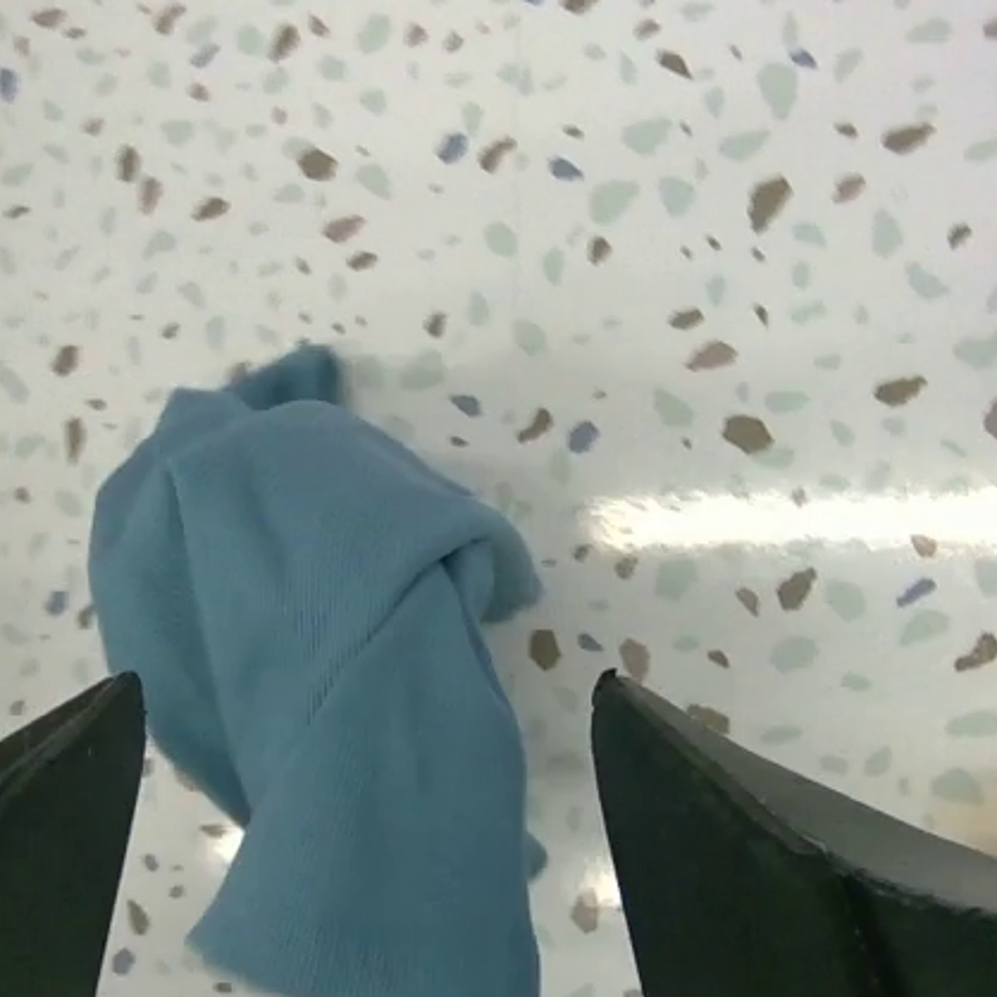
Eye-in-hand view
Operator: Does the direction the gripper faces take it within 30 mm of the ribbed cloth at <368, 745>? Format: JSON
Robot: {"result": false}
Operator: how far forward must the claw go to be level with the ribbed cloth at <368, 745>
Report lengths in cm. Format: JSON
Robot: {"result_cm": 3.7}
